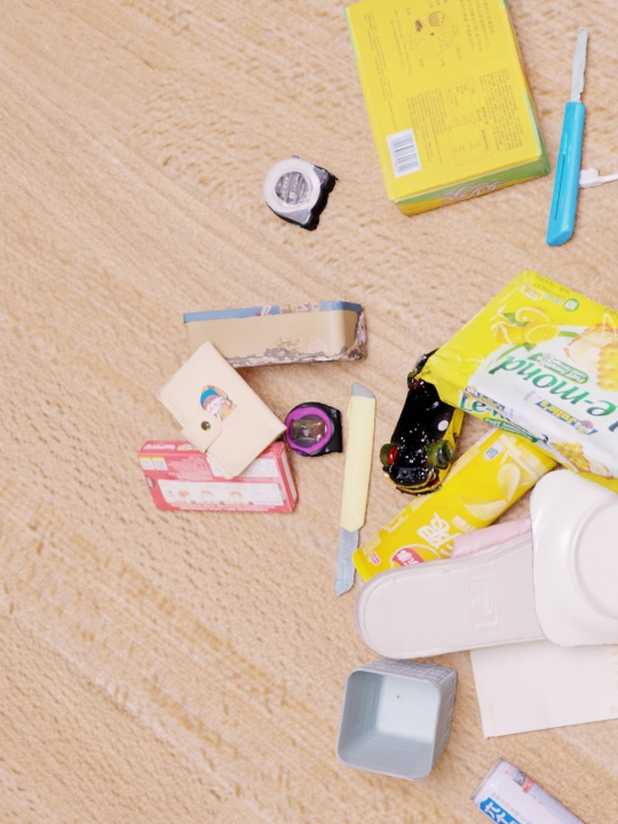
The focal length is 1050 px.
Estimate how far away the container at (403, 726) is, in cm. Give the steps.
Opposite edges: (405, 661), (387, 775)
Actual size parallel to the image plane ~ 10.9 cm
Size in the image = sqrt((405 - 387)**2 + (775 - 661)**2) = 115 px
Depth = focal length * actual size / size in the image = 1050 * 10.9 / 115 = 99.5 cm
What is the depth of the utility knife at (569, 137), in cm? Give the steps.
Opposite edges: (587, 31), (557, 245)
Actual size parallel to the image plane ~ 21.3 cm
Size in the image = sqrt((587 - 557)**2 + (245 - 31)**2) = 216 px
Depth = focal length * actual size / size in the image = 1050 * 21.3 / 216 = 103.5 cm
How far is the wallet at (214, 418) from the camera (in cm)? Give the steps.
Opposite edges: (178, 369), (257, 457)
Actual size parallel to the image plane ~ 11.4 cm
Size in the image = sqrt((257 - 178)**2 + (457 - 369)**2) = 118 px
Depth = focal length * actual size / size in the image = 1050 * 11.4 / 118 = 101.4 cm
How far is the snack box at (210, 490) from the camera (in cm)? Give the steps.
Opposite edges: (143, 474), (293, 477)
Actual size parallel to the image plane ~ 15.3 cm
Size in the image = sqrt((293 - 143)**2 + (477 - 474)**2) = 150 px
Depth = focal length * actual size / size in the image = 1050 * 15.3 / 150 = 107.1 cm
